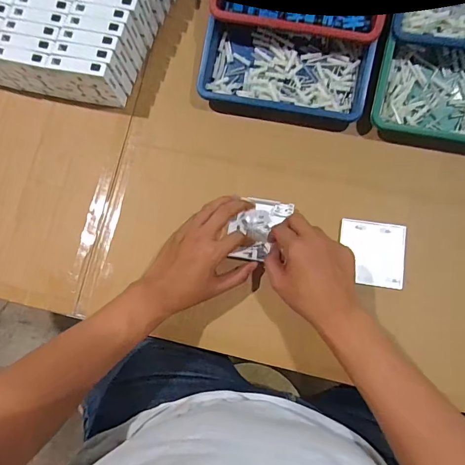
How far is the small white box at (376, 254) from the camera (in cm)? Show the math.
Opposite edges: (372, 221), (372, 286)
Actual size ≈ 8.8 cm
Apparent size = 286 − 221 = 65 px
Focal length ≈ 390 px
Distance = focal length × actual size / apparent size = 390 × 8.8 / 65 = 52.8 cm
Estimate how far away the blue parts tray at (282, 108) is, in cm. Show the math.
Opposite edges: (199, 63), (368, 87)
Actual size ≈ 25.1 cm
Apparent size = √((368 − 199)² + (87 − 63)²) = 171 px
Distance = focal length × actual size / apparent size = 390 × 25.1 / 171 = 57.2 cm
